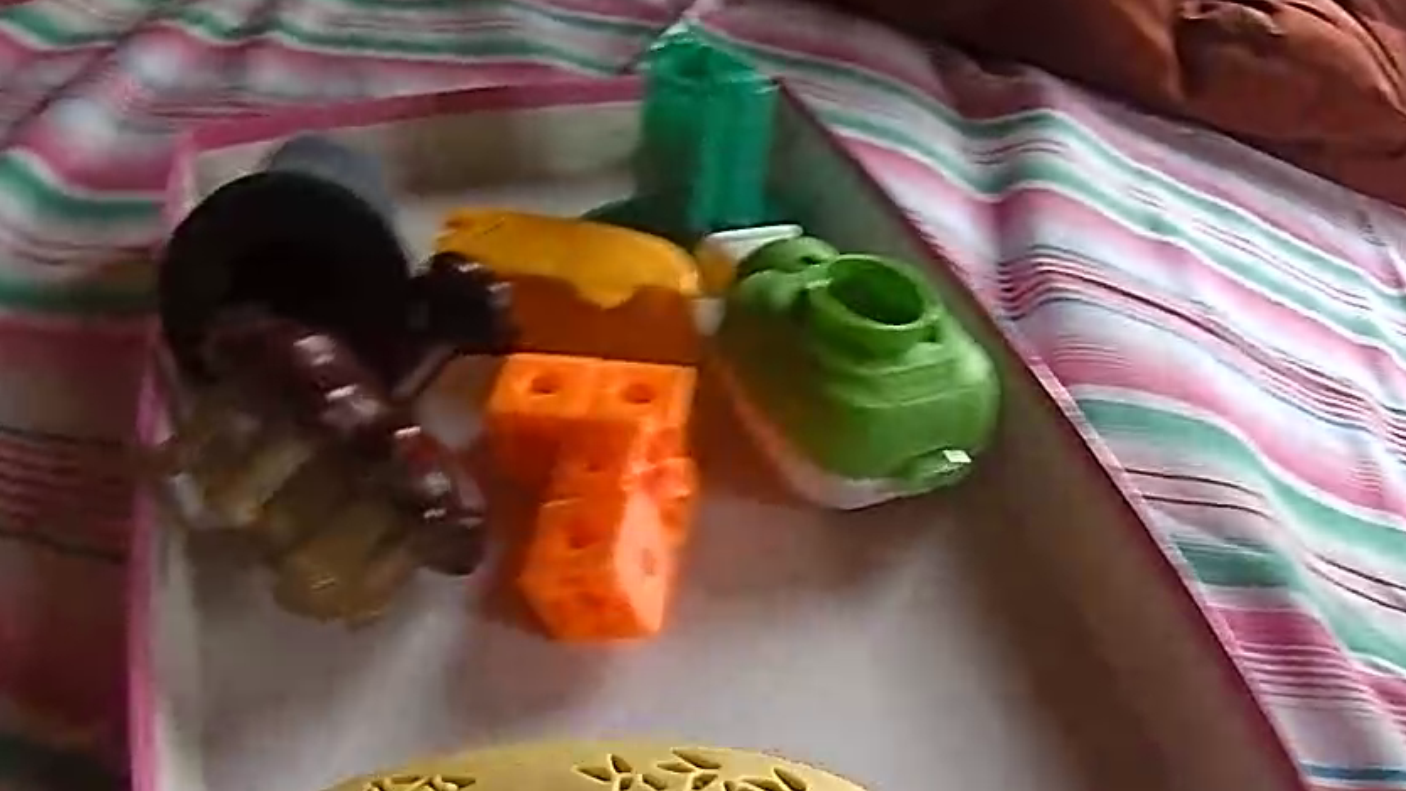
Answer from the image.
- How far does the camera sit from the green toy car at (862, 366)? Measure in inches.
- About 7.8 inches
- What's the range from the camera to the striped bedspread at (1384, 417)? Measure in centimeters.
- About 29.0 centimeters
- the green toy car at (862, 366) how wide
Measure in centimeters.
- About 4.9 centimeters
